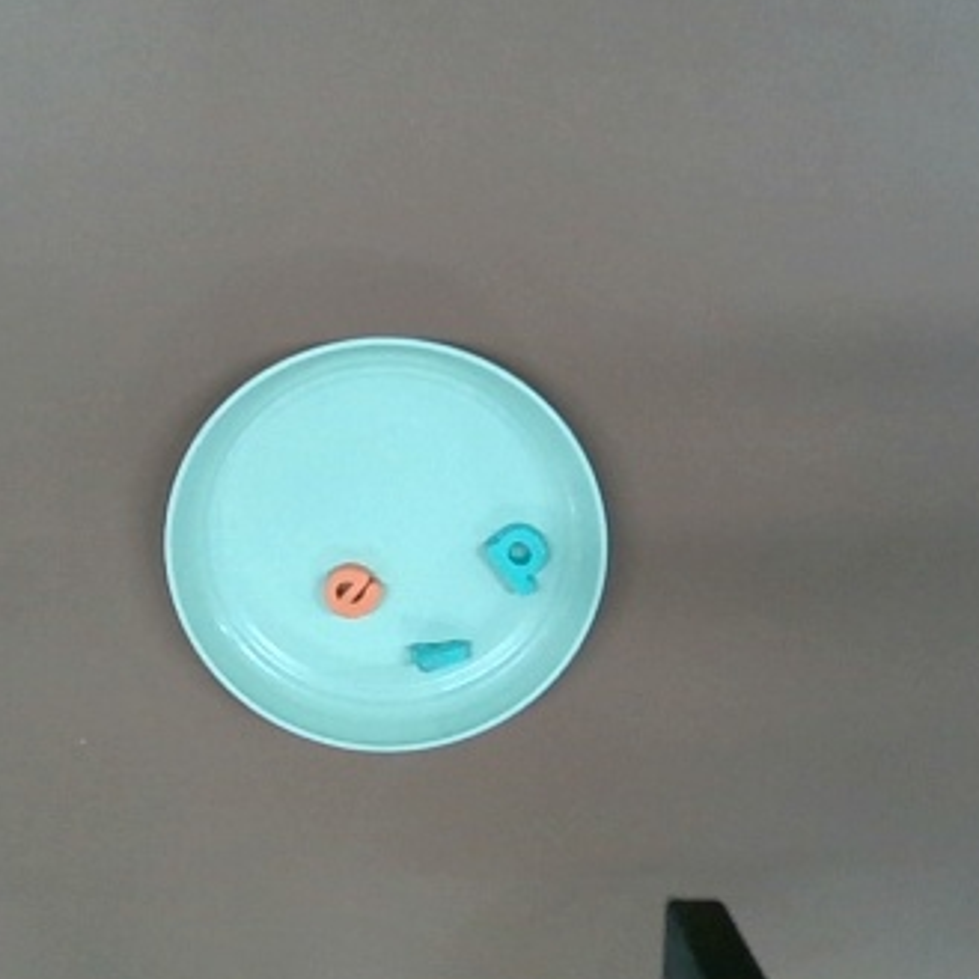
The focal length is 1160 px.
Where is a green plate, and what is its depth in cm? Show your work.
Location: (319, 471)
Opposite edges: (165, 544), (608, 544)
Size in the image = 608 - 165 = 443 px
Actual size: about 19.9 cm
Distance from the camera = focal length * actual size / size in the image = 1160 * 19.9 / 443 = 52.1 cm
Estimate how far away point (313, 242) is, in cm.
49.9
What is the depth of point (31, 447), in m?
0.527
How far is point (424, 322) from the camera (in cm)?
51.0
